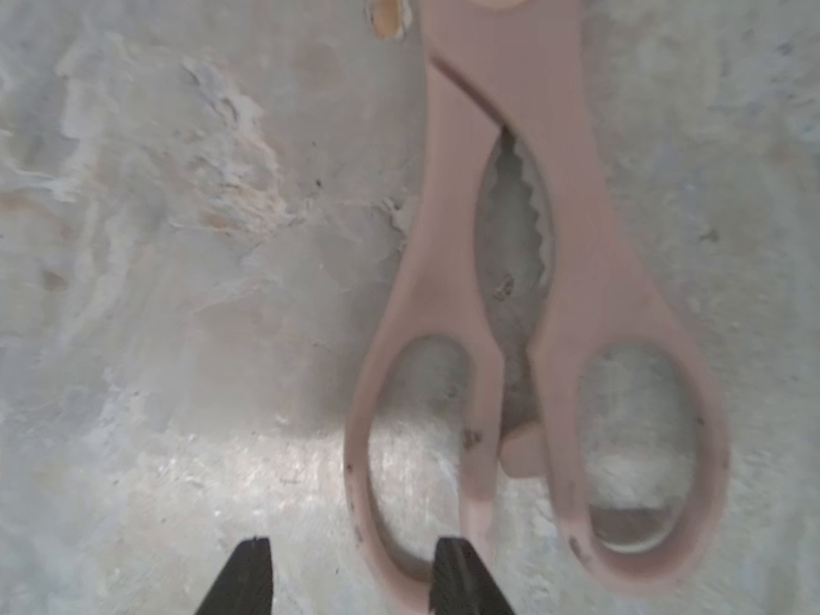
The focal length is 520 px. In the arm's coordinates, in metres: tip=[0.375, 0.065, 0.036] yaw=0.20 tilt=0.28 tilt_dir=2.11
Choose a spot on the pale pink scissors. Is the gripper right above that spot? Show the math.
Pale pink scissors: at (495, 46)
Spot straight below the gripper: (367, 490)
Gap right in the picture ≈ 0.021 m
Gap up in the picture ≈ 0.083 m
Picture right, in the arm's axes = (cos(yaw), sin(yaw)) = (cos(0.20), sin(0.20)) = (0.980, 0.199)
Picture up, in the arm's axes = (-sin(yaw), cos(yaw)) = (-0.199, 0.980)
Move = gap right * picture right + gap up * picture up = 0.021 * (0.980, 0.199) + 0.083 * (-0.199, 0.980) = (0.004, 0.086) m
New position = tip + move = (0.375, 0.065) + (0.004, 0.086) = (0.379, 0.151) m
Length of the move = sqrt(0.004^2 + 0.086^2) = 0.086 m
Lined up (within 0.02 m)? 0.086 >= 0.02, so no
